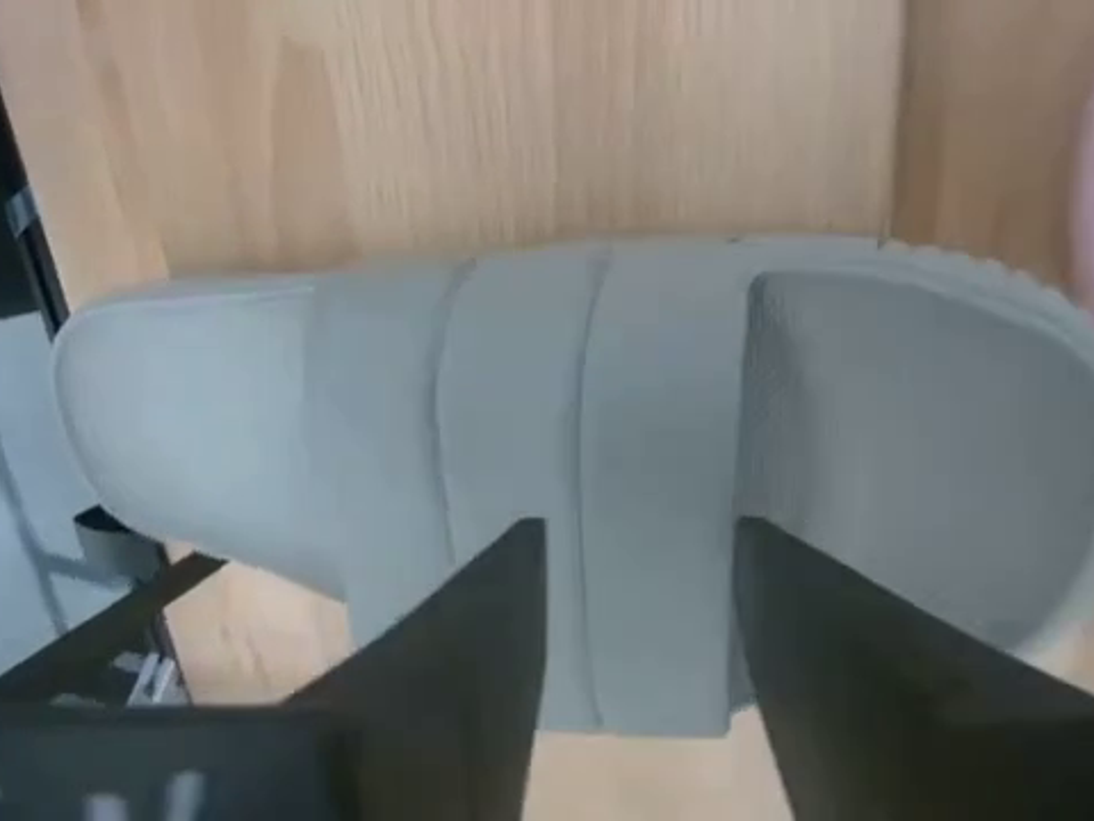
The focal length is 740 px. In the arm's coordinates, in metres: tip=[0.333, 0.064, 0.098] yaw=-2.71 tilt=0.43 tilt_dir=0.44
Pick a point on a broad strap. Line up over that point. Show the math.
Broad strap: at (621, 457)
Going straight down, the gripper lands at: (684, 494)
Gap right in the image ≈ -0.011 m
Gap up in the image ≈ 0.005 m
Image right, in the arm's axes = (cos(yaw), sin(yaw)) = (cos(-2.71), sin(-2.71)) = (-0.908, -0.418)
Image up, in the arm's axes = (-sin(yaw), cos(yaw)) = (0.418, -0.908)
Move = gap right × image right + gap up × image up = -0.011 × (-0.908, -0.418) + 0.005 × (0.418, -0.908) = (0.012, 0.000) m
New position = tip + move = (0.333, 0.064) + (0.012, 0.000) = (0.345, 0.064) m
Length of the move = √(0.012² + 0.000²) = 0.012 m
Lined up before the move (within 0.02 m)? 0.012 < 0.02, so yes
